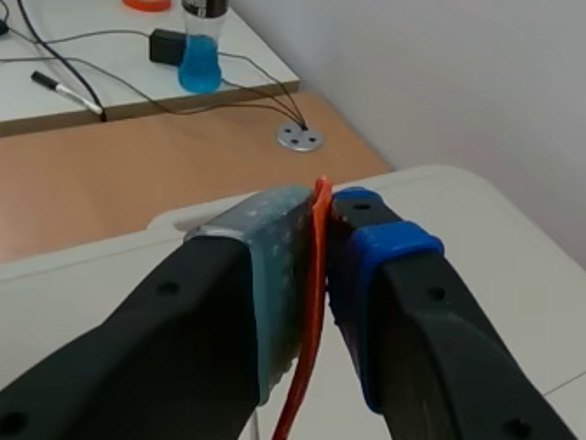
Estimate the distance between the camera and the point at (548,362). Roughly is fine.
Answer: 21 inches
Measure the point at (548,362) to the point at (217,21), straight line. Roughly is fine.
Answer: 30 inches
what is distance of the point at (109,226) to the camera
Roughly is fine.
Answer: 35 inches
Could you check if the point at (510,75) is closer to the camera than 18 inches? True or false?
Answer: false
